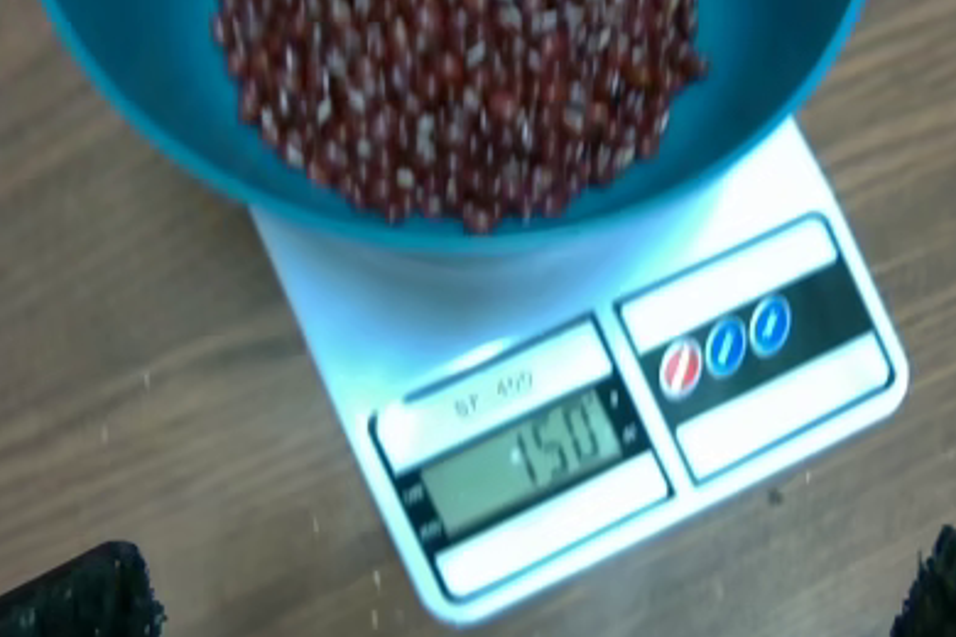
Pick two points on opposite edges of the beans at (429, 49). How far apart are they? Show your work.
True size ≈ 11.9 cm
Edge pixels: (221, 49), (697, 49)
Size in pixels = 697 − 221 = 476 px
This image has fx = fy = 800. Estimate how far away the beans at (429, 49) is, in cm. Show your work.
Distance from the camera = focal length × true size / size in pixels = 800 × 11.9 / 476 = 20.0 cm
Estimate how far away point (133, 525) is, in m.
0.22
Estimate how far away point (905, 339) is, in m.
0.25
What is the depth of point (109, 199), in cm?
23.8
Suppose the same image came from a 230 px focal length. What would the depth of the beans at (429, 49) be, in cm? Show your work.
Distance from the camera = focal length × true size / size in pixels = 230 × 11.9 / 476 = 5.8 cm
